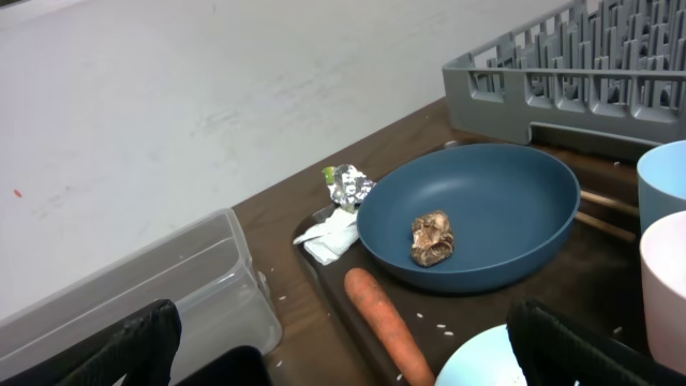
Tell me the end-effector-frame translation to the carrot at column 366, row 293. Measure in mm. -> right 18 millimeters, then down 134 millimeters, then forward 157 millimeters
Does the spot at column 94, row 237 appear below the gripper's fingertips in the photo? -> no
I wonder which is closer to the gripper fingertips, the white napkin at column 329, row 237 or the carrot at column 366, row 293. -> the carrot
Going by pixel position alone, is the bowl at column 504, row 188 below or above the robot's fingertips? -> above
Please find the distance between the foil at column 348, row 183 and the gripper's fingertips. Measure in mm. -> approximately 374 millimeters
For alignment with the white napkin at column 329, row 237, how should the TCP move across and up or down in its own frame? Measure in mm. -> left 18 millimeters, then down 152 millimeters
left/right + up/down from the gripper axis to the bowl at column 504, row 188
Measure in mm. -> right 172 millimeters, then down 88 millimeters
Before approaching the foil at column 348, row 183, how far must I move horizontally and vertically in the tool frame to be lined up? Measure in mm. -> right 5 millimeters, then down 122 millimeters
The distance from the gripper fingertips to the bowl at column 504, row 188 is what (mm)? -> approximately 332 millimeters
